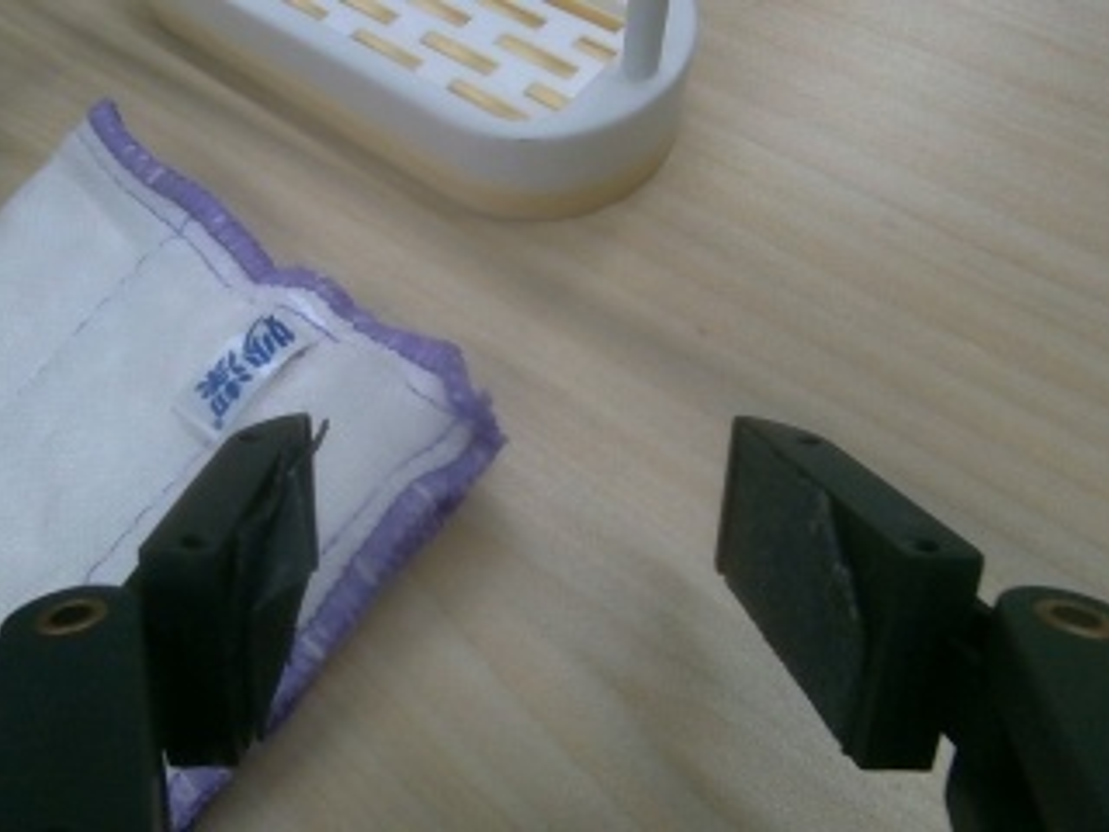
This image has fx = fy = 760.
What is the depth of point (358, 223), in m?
0.176
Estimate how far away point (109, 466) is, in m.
0.148
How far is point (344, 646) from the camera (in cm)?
13.6
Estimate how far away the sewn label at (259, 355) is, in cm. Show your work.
Actual span ~ 2.7 cm
Opposite edges: (193, 422), (296, 319)
Apparent span = sqrt((296 - 193)**2 + (422 - 319)**2) = 146 px
Distance = focal length * actual span / apparent span = 760 * 2.7 / 146 = 14.1 cm
